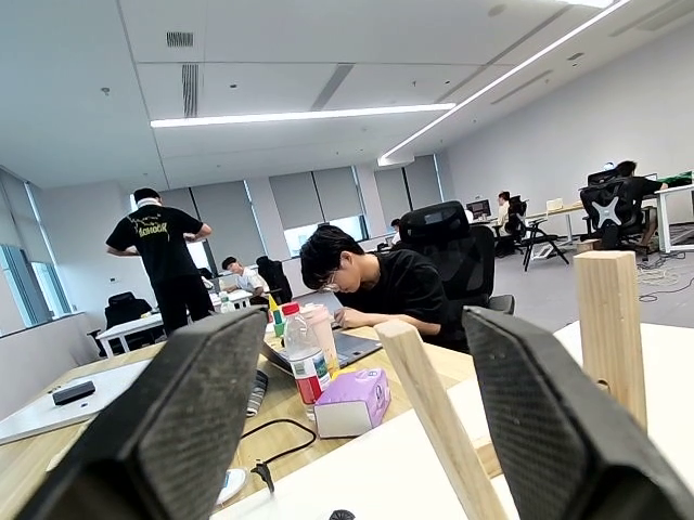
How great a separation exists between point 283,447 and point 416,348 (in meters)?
0.407

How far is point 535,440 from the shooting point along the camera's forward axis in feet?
0.203

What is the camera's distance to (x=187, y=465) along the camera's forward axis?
0.198 feet

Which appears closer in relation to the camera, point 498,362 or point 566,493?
point 566,493

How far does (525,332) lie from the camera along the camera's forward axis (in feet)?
0.229

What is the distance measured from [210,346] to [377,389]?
0.484 meters

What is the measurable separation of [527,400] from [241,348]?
0.065 metres

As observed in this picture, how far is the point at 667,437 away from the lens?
13.46 inches

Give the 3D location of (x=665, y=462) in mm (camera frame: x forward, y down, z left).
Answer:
(45, 25, -43)

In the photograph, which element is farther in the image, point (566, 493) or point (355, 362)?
point (355, 362)

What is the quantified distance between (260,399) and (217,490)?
65.5 cm

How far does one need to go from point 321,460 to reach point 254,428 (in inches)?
7.68

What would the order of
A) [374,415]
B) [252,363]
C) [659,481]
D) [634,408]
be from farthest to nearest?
1. [374,415]
2. [634,408]
3. [252,363]
4. [659,481]

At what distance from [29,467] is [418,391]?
823 mm

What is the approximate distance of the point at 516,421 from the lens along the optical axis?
0.068 m

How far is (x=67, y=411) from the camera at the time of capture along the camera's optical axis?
0.828 metres

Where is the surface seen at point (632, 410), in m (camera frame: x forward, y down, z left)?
(0.204, 0.077, -0.172)

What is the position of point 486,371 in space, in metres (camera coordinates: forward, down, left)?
(0.083, 0.021, -0.033)

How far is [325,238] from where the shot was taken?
1089mm

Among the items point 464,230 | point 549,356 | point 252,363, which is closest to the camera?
point 549,356

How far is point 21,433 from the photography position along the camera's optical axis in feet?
2.453

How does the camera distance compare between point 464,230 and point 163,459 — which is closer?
point 163,459

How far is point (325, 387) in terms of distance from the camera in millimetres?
596
